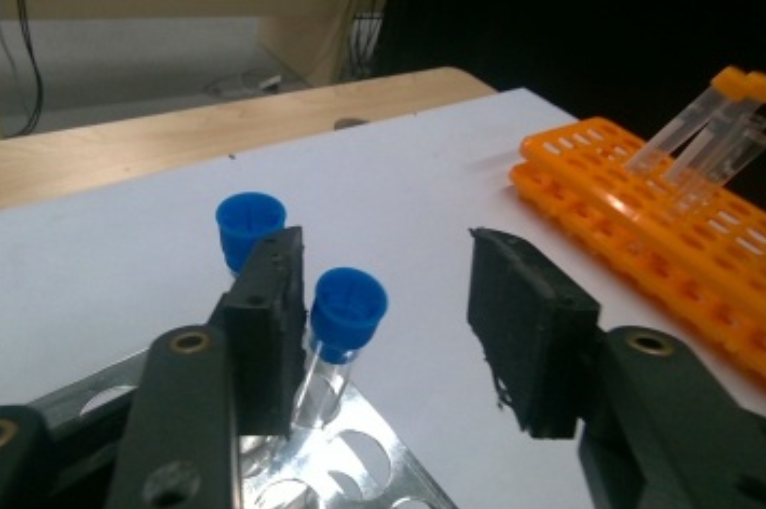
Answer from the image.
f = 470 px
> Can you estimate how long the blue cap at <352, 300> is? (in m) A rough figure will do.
0.02 m
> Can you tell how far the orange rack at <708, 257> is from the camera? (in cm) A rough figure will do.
29 cm
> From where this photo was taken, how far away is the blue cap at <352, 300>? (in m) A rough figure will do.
0.09 m
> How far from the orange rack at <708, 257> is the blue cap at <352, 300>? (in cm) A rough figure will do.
30 cm
